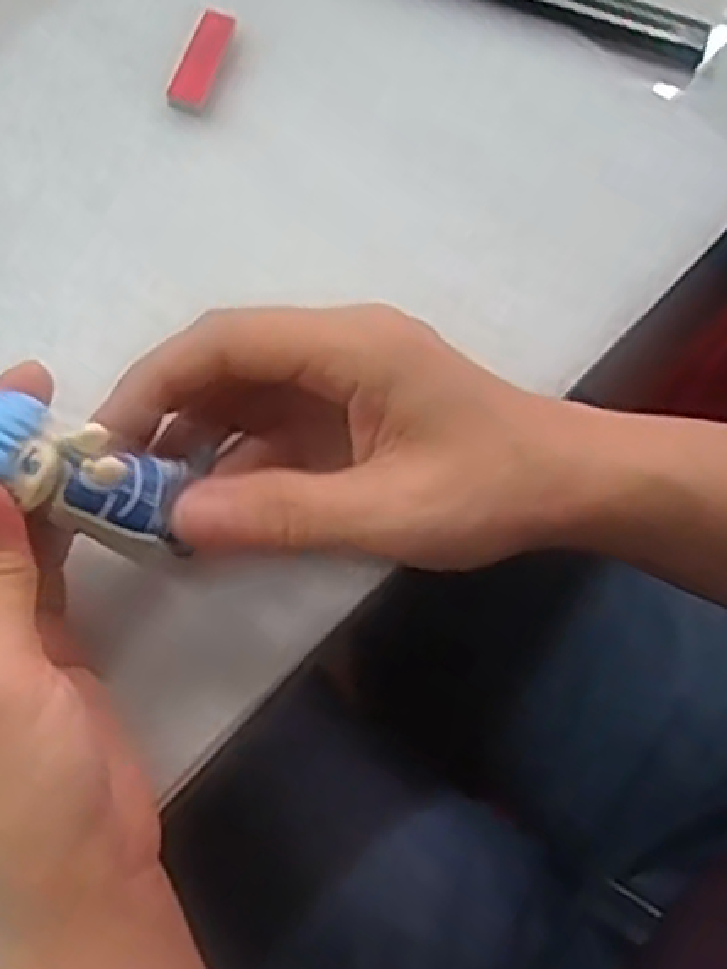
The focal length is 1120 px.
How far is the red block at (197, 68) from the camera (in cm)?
37.0
